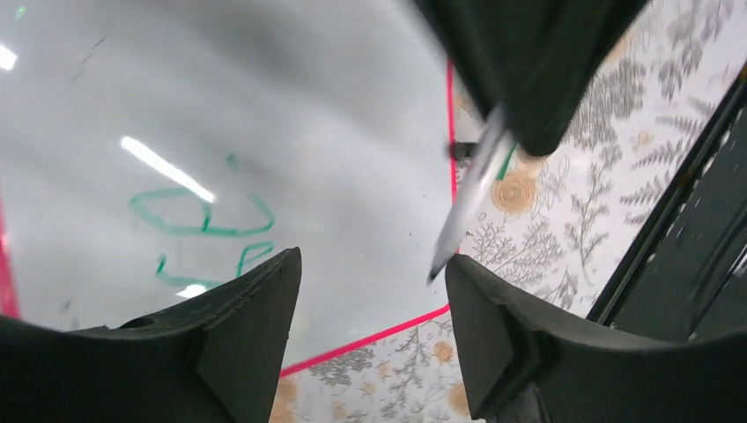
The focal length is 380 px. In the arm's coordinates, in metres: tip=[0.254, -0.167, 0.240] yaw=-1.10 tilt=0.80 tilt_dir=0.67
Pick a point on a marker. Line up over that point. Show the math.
Marker: at (493, 150)
Where the gripper would land: (414, 220)
Offset right in the image: about 0.044 m
Offset up in the image: about 0.042 m
Image right, in the arm's axes = (cos(yaw), sin(yaw)) = (cos(-1.10), sin(-1.10)) = (0.454, -0.891)
Image up, in the arm's axes = (-sin(yaw), cos(yaw)) = (0.891, 0.454)
Move = offset right * image right + offset up * image up = 0.044 * (0.454, -0.891) + 0.042 * (0.891, 0.454) = (0.057, -0.020) m
New position = tip + move = (0.254, -0.167) + (0.057, -0.020) = (0.311, -0.187) m
Distance to move = sqrt(0.057^2 + (-0.020)^2) = 0.060 m
Already lined up (within 0.02 m)? 0.060 >= 0.02, so no
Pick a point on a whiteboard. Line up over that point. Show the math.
Whiteboard: at (278, 94)
Where the gripper would land: (414, 220)
Offset right in the image: about -0.077 m
Offset up in the image: about 0.086 m
Image right, in the arm's axes = (cos(yaw), sin(yaw)) = (cos(-1.10), sin(-1.10)) = (0.454, -0.891)
Image up, in the arm's axes = (-sin(yaw), cos(yaw)) = (0.891, 0.454)
Move = offset right * image right + offset up * image up = -0.077 * (0.454, -0.891) + 0.086 * (0.891, 0.454) = (0.042, 0.108) m
New position = tip + move = (0.254, -0.167) + (0.042, 0.108) = (0.296, -0.059) m
Distance to move = sqrt(0.042^2 + 0.108^2) = 0.116 m
Already lined up (within 0.02 m)? 0.116 >= 0.02, so no
